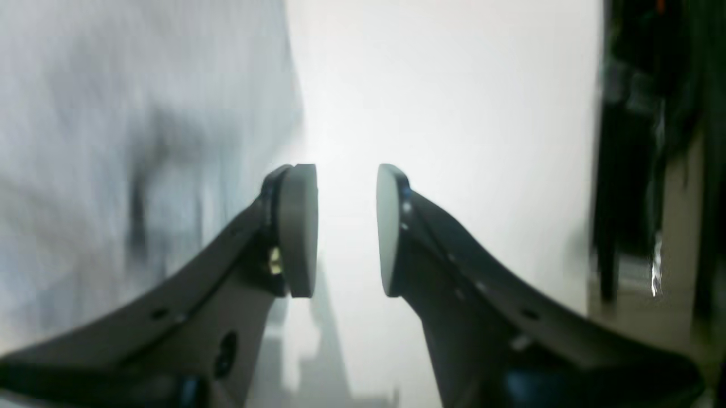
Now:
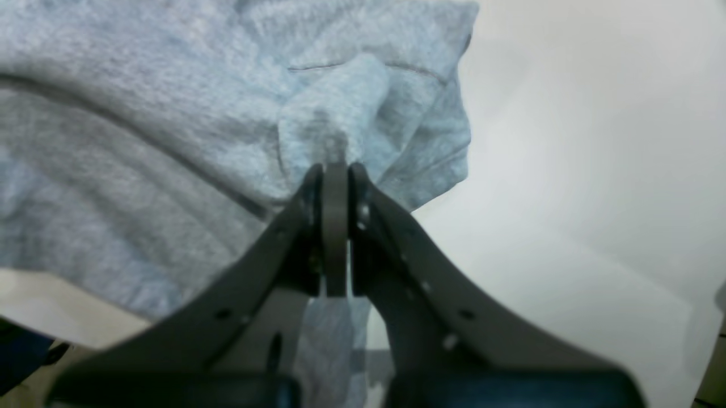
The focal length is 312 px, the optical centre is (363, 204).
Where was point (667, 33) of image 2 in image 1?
[462, 49]
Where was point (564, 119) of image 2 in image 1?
[390, 131]
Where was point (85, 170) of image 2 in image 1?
out of view
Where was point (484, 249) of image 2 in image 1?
[342, 254]
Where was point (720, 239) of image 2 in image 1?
[552, 206]
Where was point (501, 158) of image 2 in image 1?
[341, 173]
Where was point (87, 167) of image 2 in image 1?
out of view
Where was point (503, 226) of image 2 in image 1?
[356, 231]
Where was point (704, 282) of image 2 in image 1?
[548, 245]
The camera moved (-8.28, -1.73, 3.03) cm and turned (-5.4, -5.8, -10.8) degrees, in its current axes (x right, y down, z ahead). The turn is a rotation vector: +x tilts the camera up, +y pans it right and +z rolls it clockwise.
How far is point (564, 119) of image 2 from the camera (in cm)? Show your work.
Match in image 1: (390, 131)
Lens distortion: small
Corrected for the turn = (390, 131) rotated by (5.4, 5.8, 10.8) degrees = (440, 108)
Shift in x = 440 - 564 = -124 px
Pixels from centre = 440 - 363 = 77 px
Depth = (focal length * move right - pixels from centre * move ahead) / shift = (312 * (-8.28) - 77 * 3.03) / (-124) = (-2583.36 - 233.31) / (-124) = -2816.67 / (-124) = 22.7 cm
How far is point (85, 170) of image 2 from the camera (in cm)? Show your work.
Match in image 1: out of view, so can't triangulate
Depth ~ 14.9 cm
